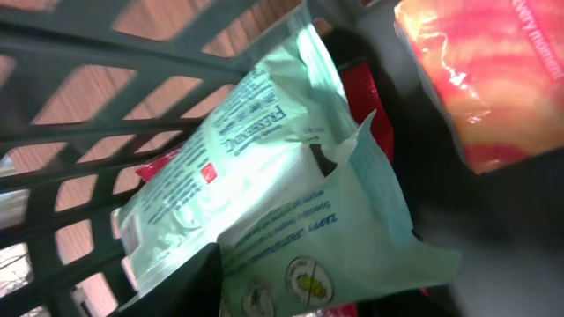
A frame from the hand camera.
Before grasping the packet seen at (243,164), what lateral and vertical alignment move is needed in centimeters? Tell me briefly.
Answer:
About 1.0 centimeters to the left and 3.6 centimeters up.
